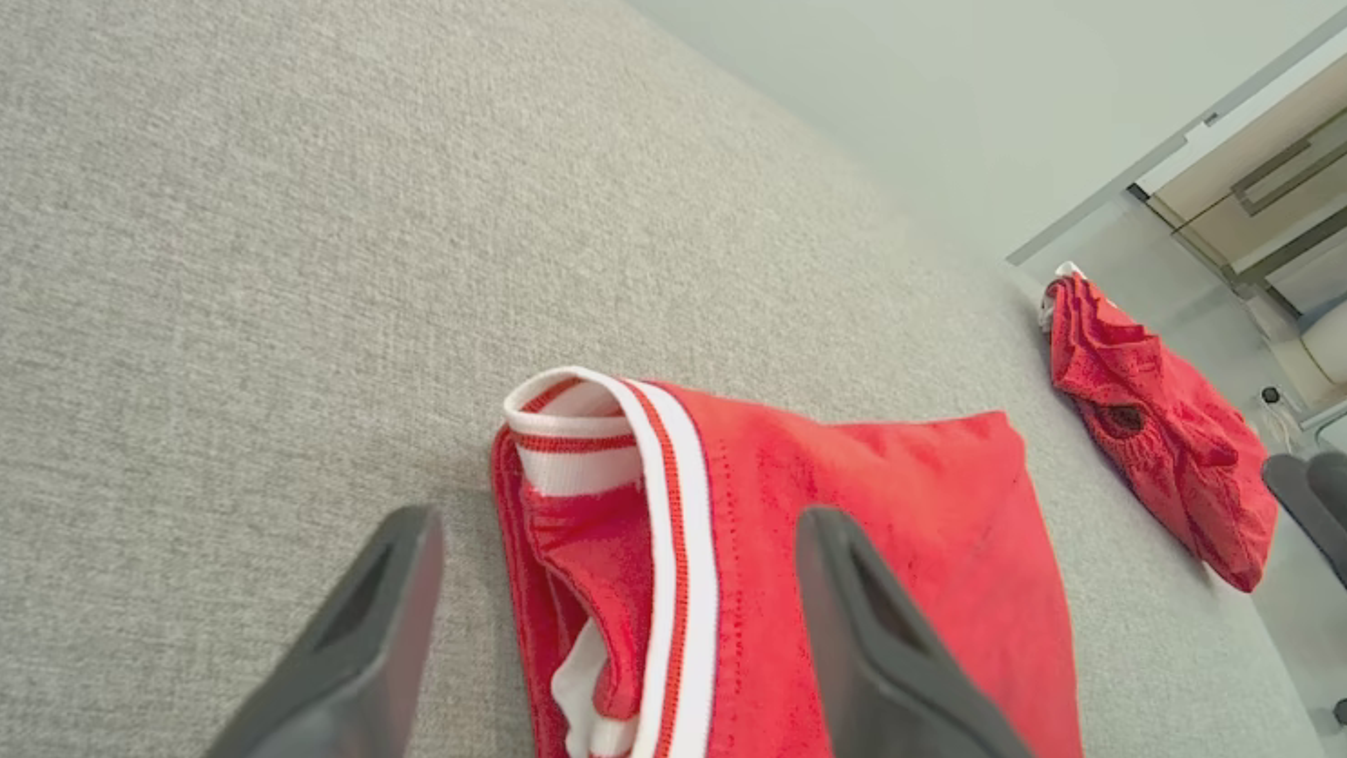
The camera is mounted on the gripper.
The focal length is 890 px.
### Need to know how long the garment located at (1164, 421) is before moving on. Roughly is fine.
about 167 mm

### How far is the grey cushion located at (37, 209) from the garment located at (1164, 421)? Roughly is fine.
about 484 mm

### the depth at the garment located at (1164, 421)? Roughly is fine.
about 443 mm

